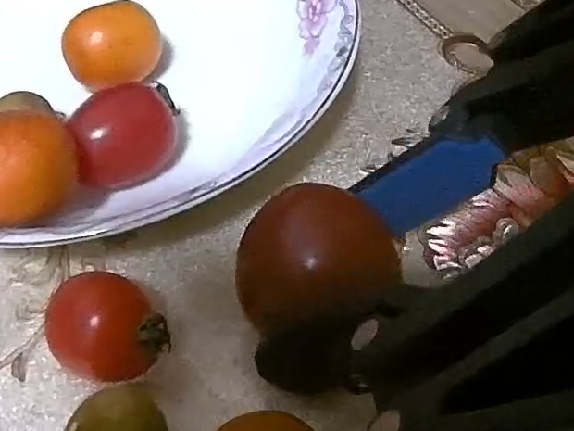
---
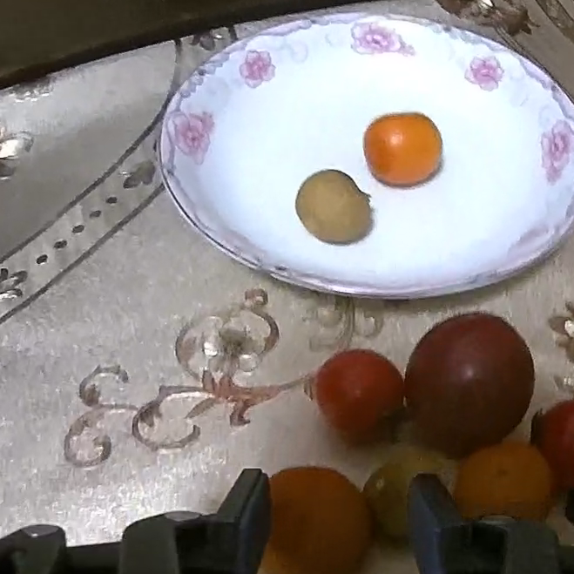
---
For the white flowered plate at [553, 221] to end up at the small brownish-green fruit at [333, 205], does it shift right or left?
left
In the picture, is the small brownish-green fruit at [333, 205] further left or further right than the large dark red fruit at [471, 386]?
left
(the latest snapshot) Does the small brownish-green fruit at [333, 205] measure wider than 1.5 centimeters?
yes
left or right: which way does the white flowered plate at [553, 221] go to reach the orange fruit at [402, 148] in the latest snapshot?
left
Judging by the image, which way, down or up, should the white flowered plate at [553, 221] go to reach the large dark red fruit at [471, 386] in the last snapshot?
down
